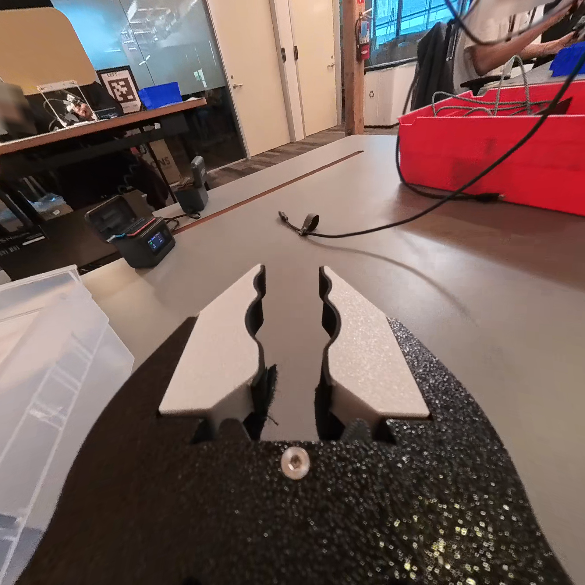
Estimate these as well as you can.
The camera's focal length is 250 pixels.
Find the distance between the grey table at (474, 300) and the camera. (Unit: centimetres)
22.6cm.
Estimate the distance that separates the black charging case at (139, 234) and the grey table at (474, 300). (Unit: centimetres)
41.4cm.
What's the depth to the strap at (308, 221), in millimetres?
372mm.
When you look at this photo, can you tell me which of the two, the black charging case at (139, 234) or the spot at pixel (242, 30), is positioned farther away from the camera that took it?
The spot at pixel (242, 30).
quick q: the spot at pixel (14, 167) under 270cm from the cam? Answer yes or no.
Yes.
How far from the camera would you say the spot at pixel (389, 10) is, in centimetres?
396.2cm.
